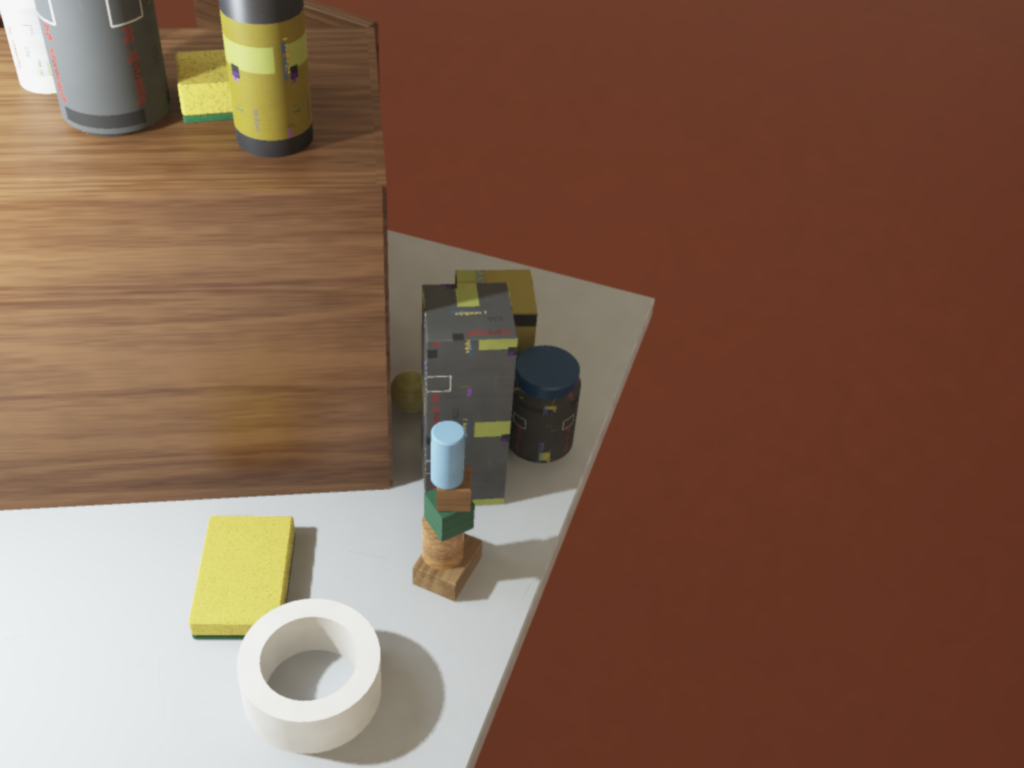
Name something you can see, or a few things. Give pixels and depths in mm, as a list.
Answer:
- ball [407,391]: 1106 mm
- sponge [241,574]: 949 mm

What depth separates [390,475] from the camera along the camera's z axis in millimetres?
1052

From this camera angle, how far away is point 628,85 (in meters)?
3.209

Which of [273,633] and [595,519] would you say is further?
[595,519]

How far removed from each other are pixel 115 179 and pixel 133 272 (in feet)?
0.242

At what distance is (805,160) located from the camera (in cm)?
297.3

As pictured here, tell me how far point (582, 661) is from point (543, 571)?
0.870 metres

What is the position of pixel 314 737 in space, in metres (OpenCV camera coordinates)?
(-0.150, 0.268, 0.847)

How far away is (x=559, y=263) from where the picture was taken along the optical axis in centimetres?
258.4

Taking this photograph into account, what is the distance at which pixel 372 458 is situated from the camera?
102.8cm

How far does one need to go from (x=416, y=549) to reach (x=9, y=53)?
0.548 meters

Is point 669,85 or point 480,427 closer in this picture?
point 480,427

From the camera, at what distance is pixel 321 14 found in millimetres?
1029

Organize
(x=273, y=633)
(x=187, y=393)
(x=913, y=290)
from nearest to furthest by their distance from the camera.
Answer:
(x=273, y=633), (x=187, y=393), (x=913, y=290)

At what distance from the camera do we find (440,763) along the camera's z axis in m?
0.863

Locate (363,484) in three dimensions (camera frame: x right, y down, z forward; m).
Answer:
(-0.140, 0.095, 1.051)

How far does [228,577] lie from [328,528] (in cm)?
11.0

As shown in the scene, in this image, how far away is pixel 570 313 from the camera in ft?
4.148
